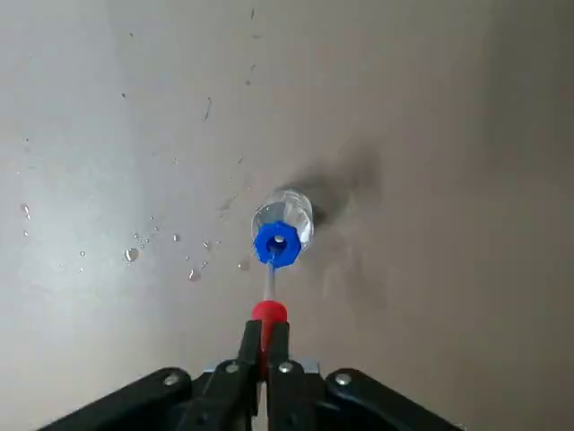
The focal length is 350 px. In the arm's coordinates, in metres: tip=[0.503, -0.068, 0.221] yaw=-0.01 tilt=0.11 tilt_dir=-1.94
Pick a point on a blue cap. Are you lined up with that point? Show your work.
Blue cap: at (283, 251)
Going straight down, the gripper lands at: (283, 256)
Offset right in the image: about 0.001 m
Offset up in the image: about 0.004 m
Image right, in the arm's axes = (cos(yaw), sin(yaw)) = (cos(-0.01), sin(-0.01)) = (1.000, -0.010)
Image up, in the arm's axes = (-sin(yaw), cos(yaw)) = (0.010, 1.000)
Move = offset right * image right + offset up * image up = 0.001 * (1.000, -0.010) + 0.004 * (0.010, 1.000) = (0.001, 0.004) m
New position = tip + move = (0.503, -0.068) + (0.001, 0.004) = (0.504, -0.064) m
Length of the move = sqrt(0.001^2 + 0.004^2) = 0.004 m
Lined up (within 0.02 m)? 0.004 < 0.02, so yes
